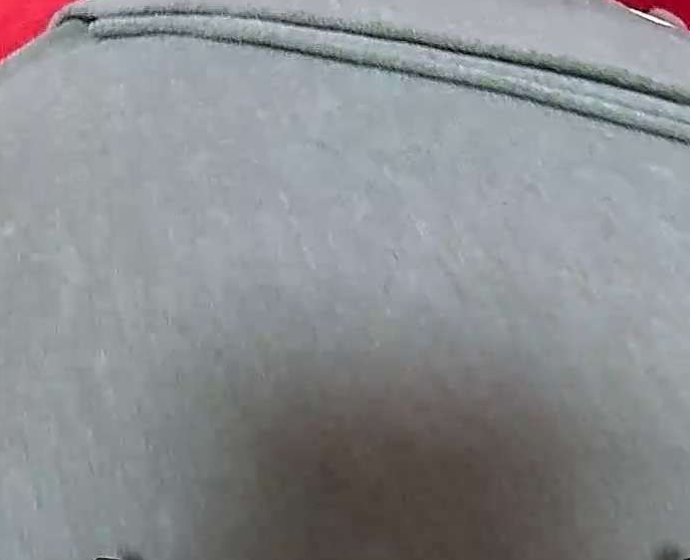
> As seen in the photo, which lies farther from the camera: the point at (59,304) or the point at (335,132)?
point at (335,132)
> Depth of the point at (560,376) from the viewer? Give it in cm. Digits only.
13.3
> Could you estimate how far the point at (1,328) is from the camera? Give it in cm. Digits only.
15.1
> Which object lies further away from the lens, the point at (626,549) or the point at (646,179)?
point at (646,179)
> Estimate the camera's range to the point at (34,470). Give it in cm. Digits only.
12.1
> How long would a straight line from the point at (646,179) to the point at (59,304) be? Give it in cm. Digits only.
18.6
